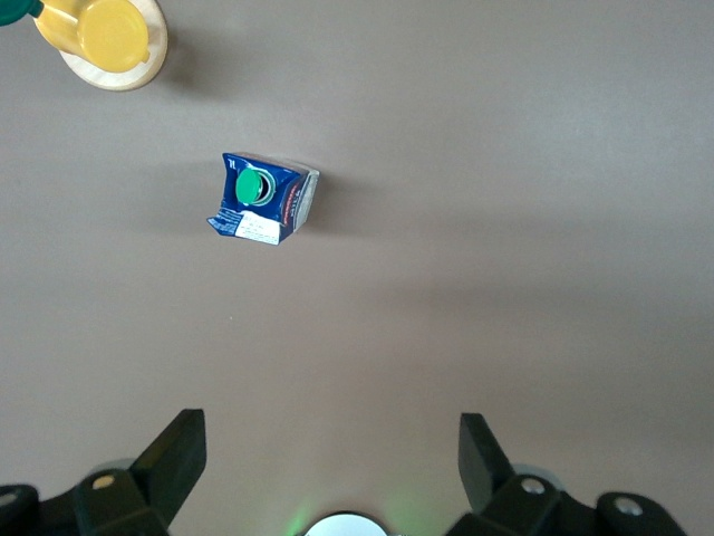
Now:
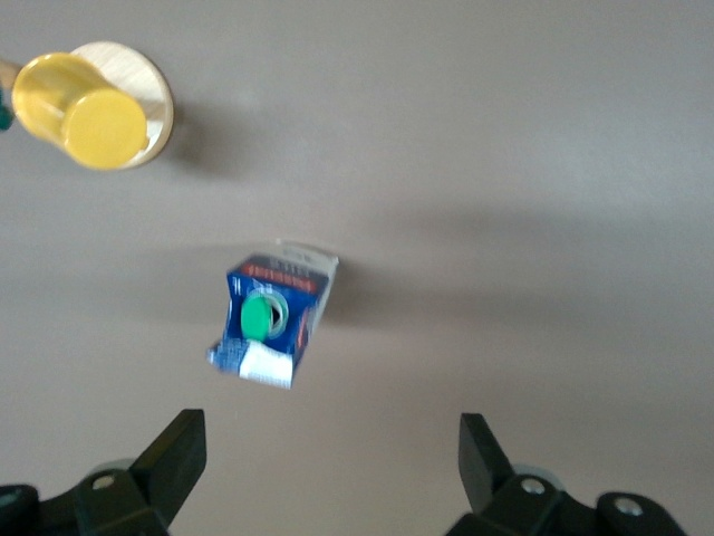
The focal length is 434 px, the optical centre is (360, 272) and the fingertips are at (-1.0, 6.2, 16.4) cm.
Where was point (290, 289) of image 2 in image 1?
[276, 168]
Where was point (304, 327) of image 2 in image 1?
[289, 207]
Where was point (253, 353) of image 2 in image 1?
[247, 220]
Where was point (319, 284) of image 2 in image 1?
[301, 171]
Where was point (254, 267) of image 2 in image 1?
[246, 155]
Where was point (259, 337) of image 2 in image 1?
[251, 204]
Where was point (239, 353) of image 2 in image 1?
[235, 220]
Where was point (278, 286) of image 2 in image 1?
[266, 165]
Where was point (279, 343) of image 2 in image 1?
[268, 211]
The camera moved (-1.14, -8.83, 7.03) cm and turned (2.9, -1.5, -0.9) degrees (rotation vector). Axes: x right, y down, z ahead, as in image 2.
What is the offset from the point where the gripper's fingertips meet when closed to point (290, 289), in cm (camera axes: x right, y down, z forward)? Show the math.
In image 1: (276, 168)
Lens distortion: small
With the camera's turn undone = (276, 168) rotated by (-2.9, 1.5, 0.9) degrees = (290, 190)
Disparity in y = 190 - 289 = -99 px
Pixels from centre = 190 - 272 = -82 px
Depth = (focal length × move down - pixels from centre × move ahead) / disparity = (434 × (-8.83) - (-82) × 7.03) / (-99) = (-3832.22 - (-576.46)) / (-99) = -3255.76 / (-99) = 32.9 cm
Right of the camera = (x - centre x) × depth / focal length = (290 - 360) × 32.9 / 434 = -5.3 cm
Down from the camera = (y - centre y) × depth / focal length = (289 - 272) × 32.9 / 434 = 1.3 cm
From the fingertips = (right, down, depth) - fingertips = (-5.3, 1.3, 32.9) - (-1.0, 6.2, 16.4) = (-4.3, -4.9, 16.5) cm
Between the fingers? no
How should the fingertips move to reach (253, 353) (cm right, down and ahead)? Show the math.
In image 1: (247, 220)
Lens distortion: small
With the camera's turn undone = (247, 220) rotated by (-2.9, 1.5, 0.9) degrees = (260, 241)
Disparity in y = 241 - 353 = -112 px
Pixels from centre = 241 - 272 = -31 px
Depth = (focal length × move down - pixels from centre × move ahead) / disparity = (434 × (-8.83) - (-31) × 7.03) / (-112) = (-3832.22 - (-217.93)) / (-112) = -3614.29 / (-112) = 32.3 cm
Right of the camera = (x - centre x) × depth / focal length = (253 - 360) × 32.3 / 434 = -8.0 cm
Down from the camera = (y - centre y) × depth / focal length = (353 - 272) × 32.3 / 434 = 6.0 cm
From the fingertips = (right, down, depth) - fingertips = (-8.0, 6.0, 32.3) - (-1.0, 6.2, 16.4) = (-7.0, -0.2, 15.9) cm
Between the fingers? no
